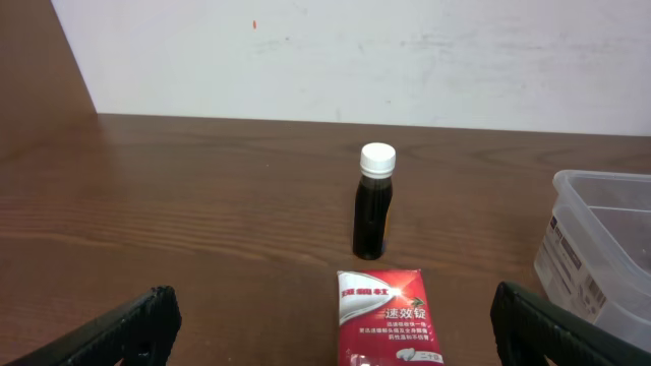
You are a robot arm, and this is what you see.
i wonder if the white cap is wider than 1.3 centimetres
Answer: Yes
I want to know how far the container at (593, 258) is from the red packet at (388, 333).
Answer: ~15.3 centimetres
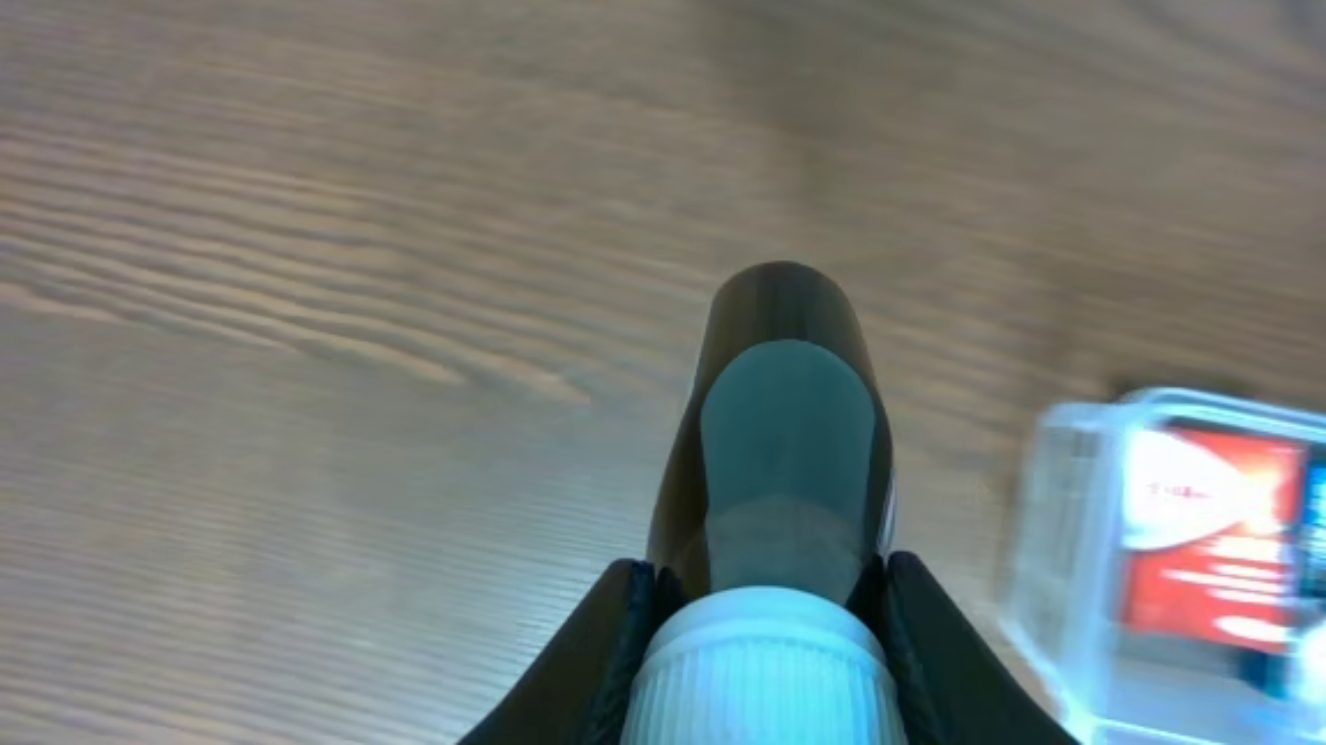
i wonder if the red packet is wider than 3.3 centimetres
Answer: Yes
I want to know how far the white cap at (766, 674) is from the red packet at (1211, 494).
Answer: ~30.9 centimetres
